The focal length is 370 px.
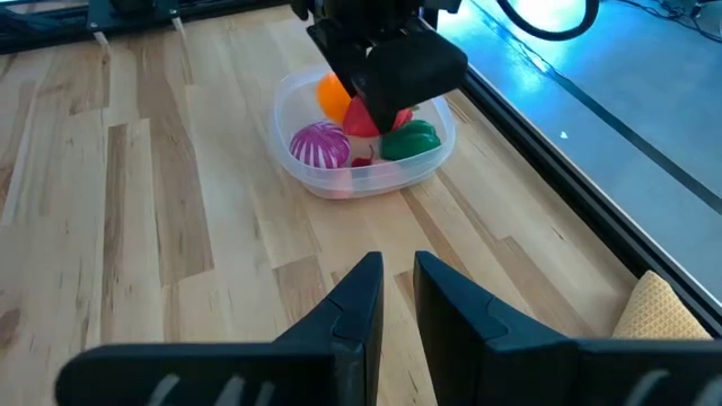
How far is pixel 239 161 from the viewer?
38.1cm

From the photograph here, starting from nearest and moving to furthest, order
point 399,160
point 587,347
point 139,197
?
1. point 587,347
2. point 399,160
3. point 139,197

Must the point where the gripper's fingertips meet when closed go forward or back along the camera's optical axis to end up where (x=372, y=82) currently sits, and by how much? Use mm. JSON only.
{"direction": "forward", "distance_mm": 116}

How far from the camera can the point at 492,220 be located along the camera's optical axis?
33.5 cm

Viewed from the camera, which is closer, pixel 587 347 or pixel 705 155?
pixel 587 347

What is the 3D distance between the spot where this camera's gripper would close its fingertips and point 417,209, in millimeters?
236

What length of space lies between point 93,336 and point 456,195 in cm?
31.8

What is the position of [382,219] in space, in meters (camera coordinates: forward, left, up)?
(0.336, -0.012, -0.012)

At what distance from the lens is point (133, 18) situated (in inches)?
20.59

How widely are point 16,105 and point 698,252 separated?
1.921 metres

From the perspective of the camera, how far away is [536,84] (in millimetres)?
2004

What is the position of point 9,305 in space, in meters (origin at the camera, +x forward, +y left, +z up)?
(0.285, 0.281, -0.077)

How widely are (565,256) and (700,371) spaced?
0.306m

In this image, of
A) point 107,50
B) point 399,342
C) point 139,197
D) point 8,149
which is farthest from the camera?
point 107,50

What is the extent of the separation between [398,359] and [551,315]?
12.2 cm

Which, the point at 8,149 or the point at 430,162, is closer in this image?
the point at 430,162

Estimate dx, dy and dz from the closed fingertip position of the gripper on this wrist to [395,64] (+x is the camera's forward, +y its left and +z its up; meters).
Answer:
(0.108, -0.004, 0.102)

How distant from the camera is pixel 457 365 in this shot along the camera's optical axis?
70 millimetres

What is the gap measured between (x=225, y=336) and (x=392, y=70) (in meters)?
0.220

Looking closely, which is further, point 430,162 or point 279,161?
point 279,161

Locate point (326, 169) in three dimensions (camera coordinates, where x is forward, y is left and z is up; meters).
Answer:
(0.319, 0.037, 0.032)

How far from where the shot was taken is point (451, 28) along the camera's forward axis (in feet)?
7.807

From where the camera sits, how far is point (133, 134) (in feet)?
1.331

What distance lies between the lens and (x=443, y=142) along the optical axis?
0.339 meters

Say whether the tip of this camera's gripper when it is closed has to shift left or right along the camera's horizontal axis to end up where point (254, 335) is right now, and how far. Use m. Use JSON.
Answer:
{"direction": "left", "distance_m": 0.096}

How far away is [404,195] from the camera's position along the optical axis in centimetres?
35.3

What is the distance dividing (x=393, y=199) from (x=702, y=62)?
2717mm
